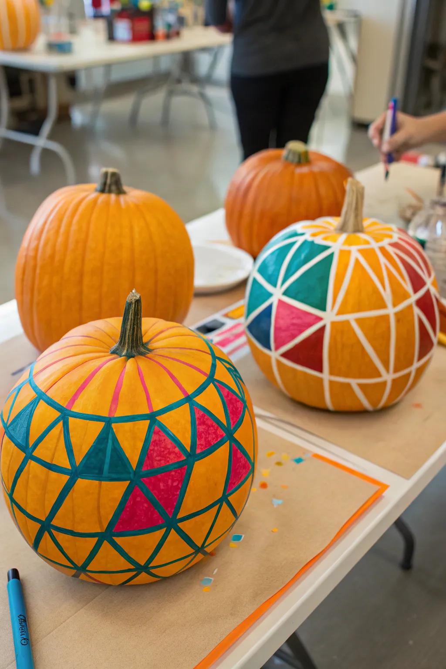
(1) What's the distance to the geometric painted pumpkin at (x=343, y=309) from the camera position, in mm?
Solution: 1224 mm
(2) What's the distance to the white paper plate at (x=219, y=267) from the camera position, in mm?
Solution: 1652 mm
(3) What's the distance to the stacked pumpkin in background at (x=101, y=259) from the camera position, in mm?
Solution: 1322 mm
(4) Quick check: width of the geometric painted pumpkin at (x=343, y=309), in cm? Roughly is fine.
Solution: 24 cm
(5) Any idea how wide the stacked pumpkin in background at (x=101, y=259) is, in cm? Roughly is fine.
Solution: 24 cm
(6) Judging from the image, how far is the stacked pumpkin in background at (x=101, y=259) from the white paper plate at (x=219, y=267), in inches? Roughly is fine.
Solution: 14 in
